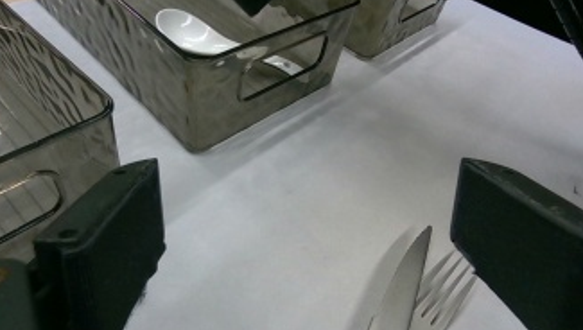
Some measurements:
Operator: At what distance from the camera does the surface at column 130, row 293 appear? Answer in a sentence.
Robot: In this image, the depth of the surface at column 130, row 293 is roughly 78 mm.
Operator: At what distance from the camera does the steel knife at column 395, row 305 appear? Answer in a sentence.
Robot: In this image, the depth of the steel knife at column 395, row 305 is roughly 206 mm.
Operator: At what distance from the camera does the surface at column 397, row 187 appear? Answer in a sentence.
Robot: In this image, the depth of the surface at column 397, row 187 is roughly 276 mm.
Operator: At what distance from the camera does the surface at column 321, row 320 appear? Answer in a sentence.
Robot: In this image, the depth of the surface at column 321, row 320 is roughly 206 mm.
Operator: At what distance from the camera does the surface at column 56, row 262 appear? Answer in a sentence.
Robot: In this image, the depth of the surface at column 56, row 262 is roughly 61 mm.
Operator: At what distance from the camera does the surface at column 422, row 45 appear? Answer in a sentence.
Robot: In this image, the depth of the surface at column 422, row 45 is roughly 417 mm.
